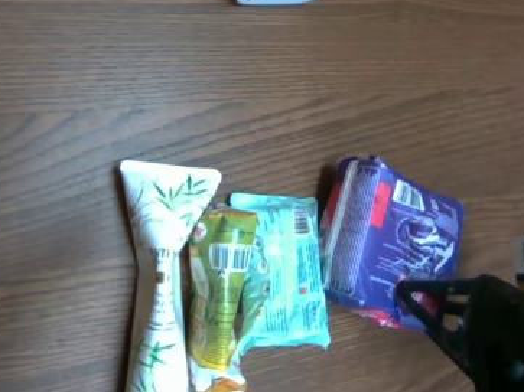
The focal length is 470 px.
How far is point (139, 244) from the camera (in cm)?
35.9
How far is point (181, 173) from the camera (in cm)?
37.6
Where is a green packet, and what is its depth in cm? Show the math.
Pixel: (285, 312)
Edge pixels: (275, 197), (284, 345)
Apparent size = sqrt((284 - 275)**2 + (345 - 197)**2) = 148 px
True size ~ 12.0 cm
Distance = focal length * true size / apparent size = 470 * 12.0 / 148 = 38.1 cm
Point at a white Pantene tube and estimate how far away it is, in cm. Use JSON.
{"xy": [169, 190], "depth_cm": 36.5}
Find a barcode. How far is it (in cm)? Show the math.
Pixel: (230, 255)
Edge pixels: (211, 257), (249, 257)
Apparent size = 249 - 211 = 38 px
True size ~ 2.8 cm
Distance = focal length * true size / apparent size = 470 * 2.8 / 38 = 34.6 cm
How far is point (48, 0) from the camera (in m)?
0.378
